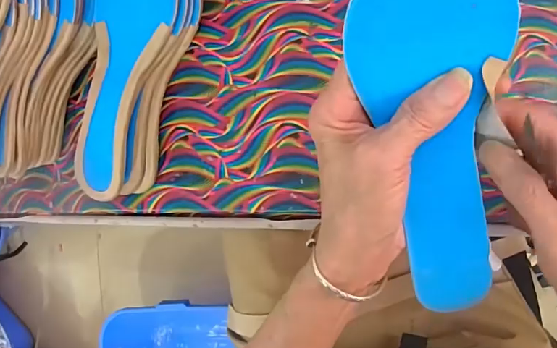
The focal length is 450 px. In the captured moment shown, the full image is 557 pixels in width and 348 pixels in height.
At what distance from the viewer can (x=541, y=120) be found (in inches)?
7.86

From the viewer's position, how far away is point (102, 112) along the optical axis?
1.199 feet

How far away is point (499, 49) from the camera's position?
192mm

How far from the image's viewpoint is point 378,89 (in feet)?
0.72

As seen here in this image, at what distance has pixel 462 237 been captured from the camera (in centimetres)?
23.7

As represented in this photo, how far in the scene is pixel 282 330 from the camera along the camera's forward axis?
286mm

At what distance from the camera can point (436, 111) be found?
211 millimetres

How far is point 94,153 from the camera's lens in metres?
0.37

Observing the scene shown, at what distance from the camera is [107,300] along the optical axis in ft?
3.99

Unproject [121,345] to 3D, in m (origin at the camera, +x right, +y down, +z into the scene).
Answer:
(-0.418, 0.433, 1.050)

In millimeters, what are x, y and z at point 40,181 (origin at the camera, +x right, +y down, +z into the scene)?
(-262, -1, 441)

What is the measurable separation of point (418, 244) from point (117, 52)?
29.4 centimetres

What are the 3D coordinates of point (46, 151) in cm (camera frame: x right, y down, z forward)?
(-23.8, -3.0, 41.5)
